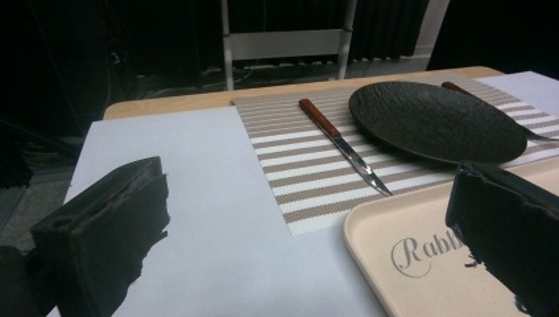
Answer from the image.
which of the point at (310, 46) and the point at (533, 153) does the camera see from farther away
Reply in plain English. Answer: Probably the point at (310, 46).
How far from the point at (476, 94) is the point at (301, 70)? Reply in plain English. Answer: It's about 183 cm.
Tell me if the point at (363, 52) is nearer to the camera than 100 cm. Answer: nope
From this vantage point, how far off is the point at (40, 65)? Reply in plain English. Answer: Depth: 107 cm.
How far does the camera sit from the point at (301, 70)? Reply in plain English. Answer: 221 cm, roughly.
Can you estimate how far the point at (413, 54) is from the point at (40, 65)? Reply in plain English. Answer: Estimated: 265 cm.
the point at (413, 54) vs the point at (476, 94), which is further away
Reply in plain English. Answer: I think the point at (413, 54).
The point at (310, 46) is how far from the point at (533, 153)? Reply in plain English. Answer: Around 158 cm.
